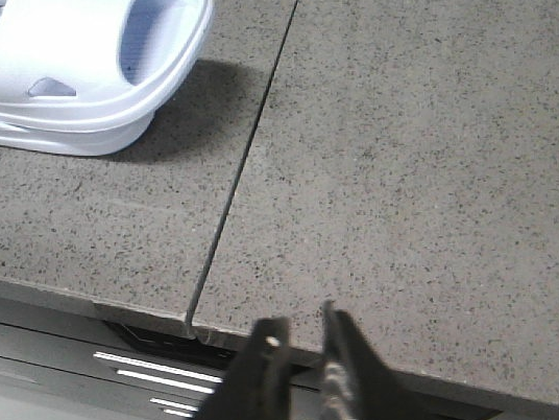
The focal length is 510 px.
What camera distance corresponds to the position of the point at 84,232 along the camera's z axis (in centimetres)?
33.5

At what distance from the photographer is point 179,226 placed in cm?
33.6

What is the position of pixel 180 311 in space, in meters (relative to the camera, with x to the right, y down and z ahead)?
(-0.058, 0.060, 0.305)

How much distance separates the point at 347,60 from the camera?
1.347 feet

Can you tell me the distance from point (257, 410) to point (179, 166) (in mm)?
290

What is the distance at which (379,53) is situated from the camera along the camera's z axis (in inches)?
16.27

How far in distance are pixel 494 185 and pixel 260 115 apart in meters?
0.174

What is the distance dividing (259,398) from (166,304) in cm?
23.1

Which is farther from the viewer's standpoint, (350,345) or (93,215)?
(93,215)

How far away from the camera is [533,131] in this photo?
0.369 metres

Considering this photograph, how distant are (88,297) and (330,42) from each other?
10.55 inches

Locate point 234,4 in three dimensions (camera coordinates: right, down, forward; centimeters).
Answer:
(-3.9, -17.7, 44.8)

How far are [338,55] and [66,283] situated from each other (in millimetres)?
262

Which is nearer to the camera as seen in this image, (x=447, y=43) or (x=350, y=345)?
(x=350, y=345)

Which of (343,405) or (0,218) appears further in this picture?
(0,218)

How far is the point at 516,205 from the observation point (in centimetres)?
33.7

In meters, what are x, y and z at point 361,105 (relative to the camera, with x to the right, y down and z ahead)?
(0.062, -0.079, 0.385)

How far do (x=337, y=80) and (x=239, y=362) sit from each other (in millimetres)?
336

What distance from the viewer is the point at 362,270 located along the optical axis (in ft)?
1.037

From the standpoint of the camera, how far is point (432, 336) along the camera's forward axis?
0.960ft

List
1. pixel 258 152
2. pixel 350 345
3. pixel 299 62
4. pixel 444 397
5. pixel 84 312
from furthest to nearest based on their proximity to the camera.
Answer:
pixel 299 62 > pixel 258 152 > pixel 84 312 > pixel 444 397 > pixel 350 345

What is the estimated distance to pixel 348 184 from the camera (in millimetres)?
349

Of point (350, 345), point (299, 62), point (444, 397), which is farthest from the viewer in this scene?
point (299, 62)
